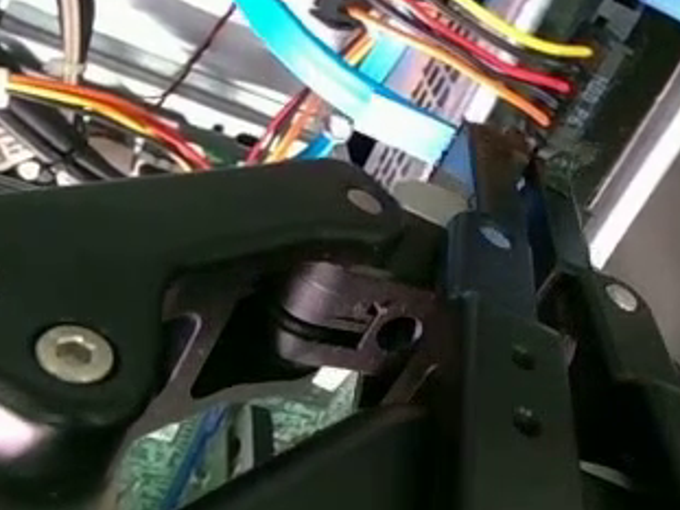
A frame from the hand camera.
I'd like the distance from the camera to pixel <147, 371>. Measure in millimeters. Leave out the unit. 75
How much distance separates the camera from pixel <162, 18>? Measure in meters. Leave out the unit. 0.306
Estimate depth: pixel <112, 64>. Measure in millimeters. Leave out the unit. 313
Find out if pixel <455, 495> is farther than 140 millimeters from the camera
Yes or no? no
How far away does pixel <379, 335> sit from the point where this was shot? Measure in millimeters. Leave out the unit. 114
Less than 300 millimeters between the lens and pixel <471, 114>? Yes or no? yes
